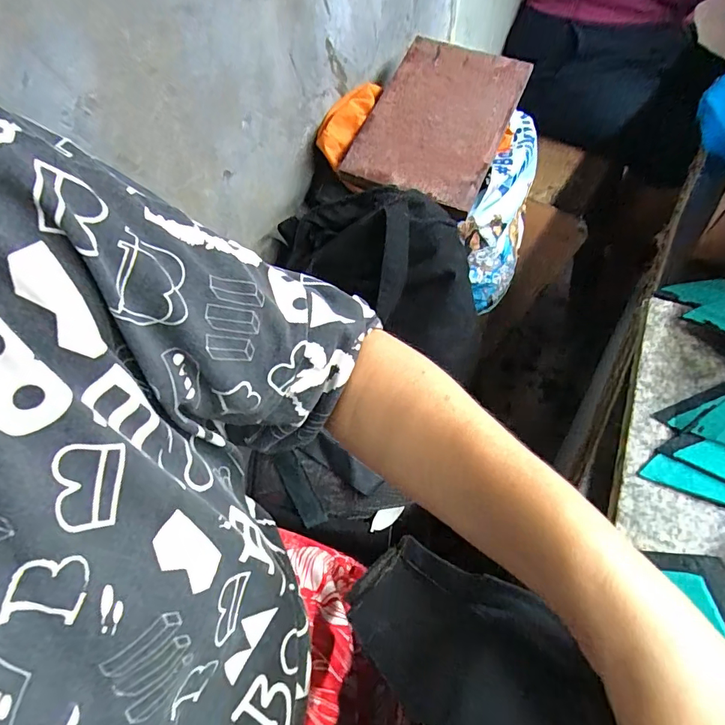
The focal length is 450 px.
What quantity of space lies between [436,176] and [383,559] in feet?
1.523

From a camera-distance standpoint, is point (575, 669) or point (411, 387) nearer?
point (575, 669)

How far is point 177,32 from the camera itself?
1.437 ft

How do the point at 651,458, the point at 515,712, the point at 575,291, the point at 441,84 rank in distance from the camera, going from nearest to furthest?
the point at 515,712 < the point at 651,458 < the point at 441,84 < the point at 575,291

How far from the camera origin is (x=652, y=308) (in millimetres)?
373

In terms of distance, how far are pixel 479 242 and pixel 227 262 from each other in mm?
471

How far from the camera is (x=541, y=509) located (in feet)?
0.629

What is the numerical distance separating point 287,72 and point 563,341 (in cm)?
101.5

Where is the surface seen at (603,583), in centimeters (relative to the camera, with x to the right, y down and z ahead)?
(9.0, 8.3, 16.8)

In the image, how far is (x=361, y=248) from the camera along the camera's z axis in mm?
573

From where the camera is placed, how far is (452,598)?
28.6 centimetres

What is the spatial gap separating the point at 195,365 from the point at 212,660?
0.152 meters

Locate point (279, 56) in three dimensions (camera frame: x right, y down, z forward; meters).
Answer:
(-0.101, -0.372, 0.546)

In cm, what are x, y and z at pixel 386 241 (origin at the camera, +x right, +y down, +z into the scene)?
(2.7, -13.9, 51.7)

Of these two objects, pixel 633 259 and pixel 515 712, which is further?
pixel 633 259

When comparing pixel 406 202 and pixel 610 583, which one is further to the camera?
pixel 406 202

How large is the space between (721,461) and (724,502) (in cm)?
2.6

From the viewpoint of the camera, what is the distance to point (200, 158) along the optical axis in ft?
1.700

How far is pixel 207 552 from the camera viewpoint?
213 mm

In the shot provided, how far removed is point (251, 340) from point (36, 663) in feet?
0.501

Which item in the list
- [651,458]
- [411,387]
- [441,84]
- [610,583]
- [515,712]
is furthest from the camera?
[441,84]

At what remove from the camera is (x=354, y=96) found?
0.646 m

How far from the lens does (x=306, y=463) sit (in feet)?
1.620
